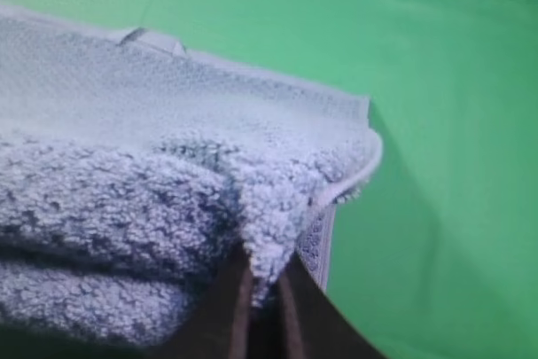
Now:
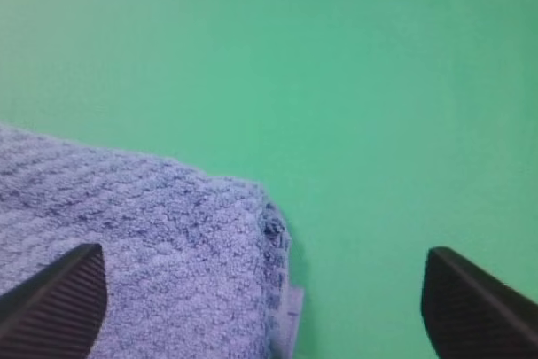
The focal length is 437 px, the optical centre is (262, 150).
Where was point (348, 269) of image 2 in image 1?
[333, 227]
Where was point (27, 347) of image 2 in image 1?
on the gripper
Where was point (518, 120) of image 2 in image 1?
[453, 125]
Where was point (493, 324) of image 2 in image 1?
on the gripper
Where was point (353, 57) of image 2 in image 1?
[336, 86]
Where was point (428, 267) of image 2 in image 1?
on the gripper
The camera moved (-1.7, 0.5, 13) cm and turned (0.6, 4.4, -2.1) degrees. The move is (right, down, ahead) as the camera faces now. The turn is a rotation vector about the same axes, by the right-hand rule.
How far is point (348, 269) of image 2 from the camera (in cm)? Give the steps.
In image 1: (333, 227)
Lens distortion: small
With the camera's turn undone = (333, 227) rotated by (-0.6, -4.4, 2.1) degrees = (296, 233)
Disparity in x = 296 - 348 = -52 px
Pixels from centre = 296 - 262 = 34 px
Depth = (focal length × move right - pixels from centre × move ahead) / disparity = (437 × (-1.7) - 34 × 13) / (-52) = (-742.9 - 442) / (-52) = -1184.9 / (-52) = 22.8 cm
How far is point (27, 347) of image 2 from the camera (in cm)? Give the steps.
In image 1: it moves with the camera, so can't triangulate
Depth by eye ≈ 8.5 cm
